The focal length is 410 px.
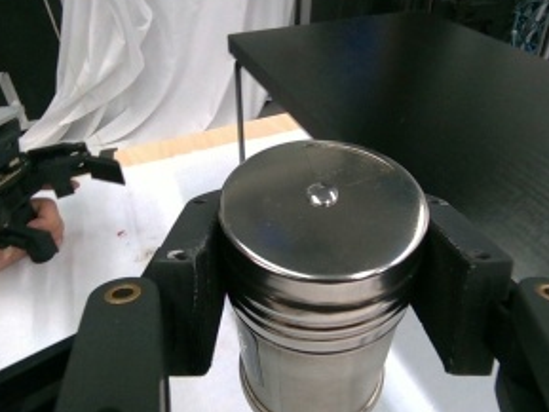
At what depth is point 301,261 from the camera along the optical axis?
6.1 centimetres

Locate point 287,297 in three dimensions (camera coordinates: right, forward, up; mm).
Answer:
(2, 62, -14)

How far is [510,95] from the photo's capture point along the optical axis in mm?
253

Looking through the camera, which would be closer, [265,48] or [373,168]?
[373,168]

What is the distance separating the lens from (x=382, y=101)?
246 mm

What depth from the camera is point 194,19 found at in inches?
66.99

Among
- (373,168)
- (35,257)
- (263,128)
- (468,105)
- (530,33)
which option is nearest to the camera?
(373,168)

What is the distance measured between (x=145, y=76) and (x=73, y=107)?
1.042 ft

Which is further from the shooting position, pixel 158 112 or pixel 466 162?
pixel 158 112

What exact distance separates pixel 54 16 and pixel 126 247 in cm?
150.7

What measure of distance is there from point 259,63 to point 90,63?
1.547 metres

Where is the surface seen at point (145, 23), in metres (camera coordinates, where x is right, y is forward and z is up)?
(-0.514, 1.625, 0.726)

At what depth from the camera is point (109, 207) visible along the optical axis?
50.5cm

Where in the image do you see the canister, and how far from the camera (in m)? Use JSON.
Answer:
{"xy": [320, 278], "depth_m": 0.059}

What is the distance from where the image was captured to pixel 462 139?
212 millimetres

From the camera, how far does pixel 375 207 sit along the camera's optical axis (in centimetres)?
6.9

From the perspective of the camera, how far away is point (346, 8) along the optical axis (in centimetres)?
194.0
